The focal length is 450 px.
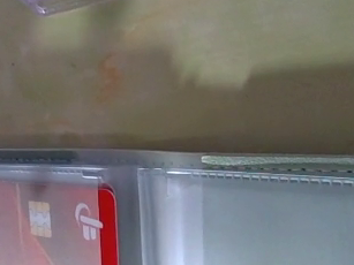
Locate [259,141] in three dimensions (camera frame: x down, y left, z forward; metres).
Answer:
(0.002, -0.019, 0.112)

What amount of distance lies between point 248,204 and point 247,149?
0.014 m

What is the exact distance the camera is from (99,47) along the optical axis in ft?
0.428

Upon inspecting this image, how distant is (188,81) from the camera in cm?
11.9

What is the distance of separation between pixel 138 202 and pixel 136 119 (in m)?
0.024

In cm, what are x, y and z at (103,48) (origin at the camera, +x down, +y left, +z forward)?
(-2.4, 2.1, 13.0)

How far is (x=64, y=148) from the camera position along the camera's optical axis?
14.0 centimetres

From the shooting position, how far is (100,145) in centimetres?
13.3

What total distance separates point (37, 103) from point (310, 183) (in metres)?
0.088

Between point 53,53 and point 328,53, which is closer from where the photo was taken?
point 328,53

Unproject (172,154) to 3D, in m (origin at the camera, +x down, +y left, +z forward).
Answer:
(0.006, 0.001, 0.118)

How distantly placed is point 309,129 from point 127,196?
4.7 cm

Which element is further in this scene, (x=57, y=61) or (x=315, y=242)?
(x=57, y=61)

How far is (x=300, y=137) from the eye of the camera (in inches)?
4.22

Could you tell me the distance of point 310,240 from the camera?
0.101 metres

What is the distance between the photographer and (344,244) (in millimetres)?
98

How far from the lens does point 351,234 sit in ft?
0.318

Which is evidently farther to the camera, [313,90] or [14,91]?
[14,91]

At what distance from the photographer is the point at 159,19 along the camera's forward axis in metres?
0.121

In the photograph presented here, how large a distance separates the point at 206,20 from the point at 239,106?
0.075 feet

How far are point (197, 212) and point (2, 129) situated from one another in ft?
0.263
